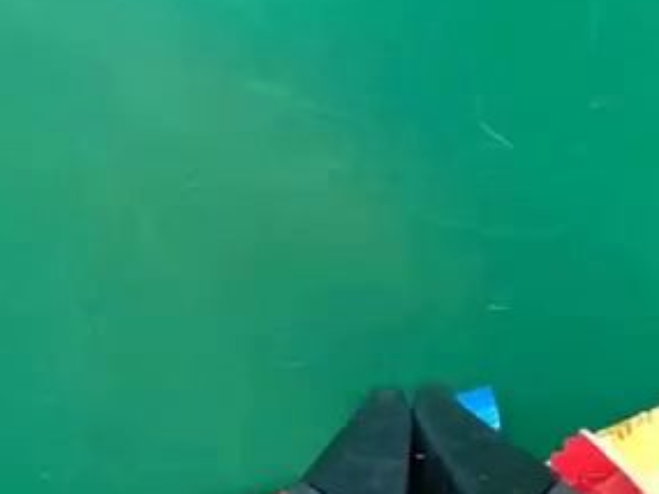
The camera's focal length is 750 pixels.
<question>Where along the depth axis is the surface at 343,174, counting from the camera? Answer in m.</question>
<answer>0.181 m</answer>
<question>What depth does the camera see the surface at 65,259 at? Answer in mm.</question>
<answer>196 mm</answer>
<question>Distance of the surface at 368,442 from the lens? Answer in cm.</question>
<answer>8.1 cm</answer>
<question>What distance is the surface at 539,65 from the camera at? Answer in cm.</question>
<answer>17.2 cm</answer>
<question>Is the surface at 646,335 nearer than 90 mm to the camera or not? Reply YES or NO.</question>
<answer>NO</answer>
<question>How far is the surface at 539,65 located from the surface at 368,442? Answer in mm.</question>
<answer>118 mm</answer>
